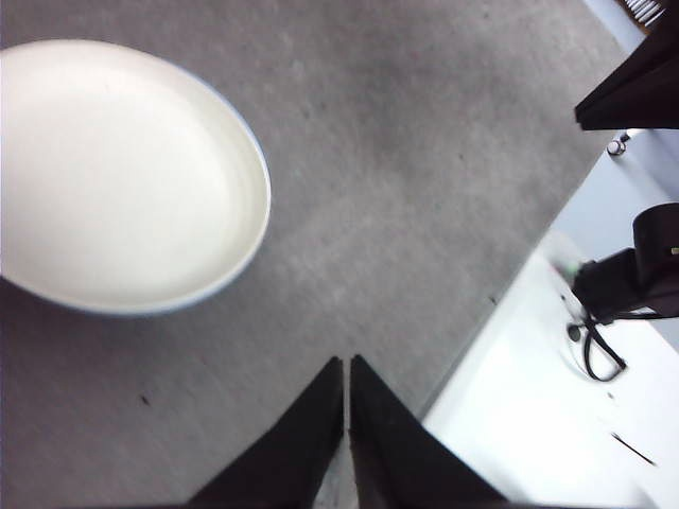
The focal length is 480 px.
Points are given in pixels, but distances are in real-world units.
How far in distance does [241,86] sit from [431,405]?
0.320 m

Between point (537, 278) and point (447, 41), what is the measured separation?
313 mm

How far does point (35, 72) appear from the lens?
0.303m

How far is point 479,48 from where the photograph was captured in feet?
2.050

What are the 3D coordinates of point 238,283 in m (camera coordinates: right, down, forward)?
(-0.082, 0.021, 0.361)

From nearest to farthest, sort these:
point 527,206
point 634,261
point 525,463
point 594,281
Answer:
point 525,463
point 634,261
point 594,281
point 527,206

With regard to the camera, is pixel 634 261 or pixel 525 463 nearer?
pixel 525 463

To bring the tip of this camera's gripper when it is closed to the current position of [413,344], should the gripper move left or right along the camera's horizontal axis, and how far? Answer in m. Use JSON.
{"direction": "right", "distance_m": 0.055}

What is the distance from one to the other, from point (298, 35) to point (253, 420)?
368 millimetres

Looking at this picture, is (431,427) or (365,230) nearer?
(431,427)

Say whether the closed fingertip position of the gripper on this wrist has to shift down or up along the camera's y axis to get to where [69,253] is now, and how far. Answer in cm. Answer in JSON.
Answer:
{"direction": "up", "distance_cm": 3.0}

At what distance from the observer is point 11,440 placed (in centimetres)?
26.5

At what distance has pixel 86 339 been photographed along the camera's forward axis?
300mm

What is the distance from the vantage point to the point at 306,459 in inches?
2.99

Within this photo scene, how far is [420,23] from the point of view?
0.588 m

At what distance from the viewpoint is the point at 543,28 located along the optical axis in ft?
2.371

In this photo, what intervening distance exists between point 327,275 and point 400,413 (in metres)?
0.309

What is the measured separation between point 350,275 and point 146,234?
0.164 m

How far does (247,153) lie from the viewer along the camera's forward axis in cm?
36.4

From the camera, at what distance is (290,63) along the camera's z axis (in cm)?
46.6

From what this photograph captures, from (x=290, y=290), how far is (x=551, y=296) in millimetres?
291

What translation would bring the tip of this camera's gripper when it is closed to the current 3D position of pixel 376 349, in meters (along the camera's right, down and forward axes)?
(0.022, 0.048, 0.270)

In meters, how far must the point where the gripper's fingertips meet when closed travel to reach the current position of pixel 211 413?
0.228

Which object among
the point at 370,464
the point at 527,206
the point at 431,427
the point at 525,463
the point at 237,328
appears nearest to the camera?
the point at 370,464

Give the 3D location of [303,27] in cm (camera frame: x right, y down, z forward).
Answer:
(-4.4, -23.3, 49.3)

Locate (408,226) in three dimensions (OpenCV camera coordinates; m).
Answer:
(0.059, -0.027, 0.459)

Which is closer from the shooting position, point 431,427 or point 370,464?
point 370,464
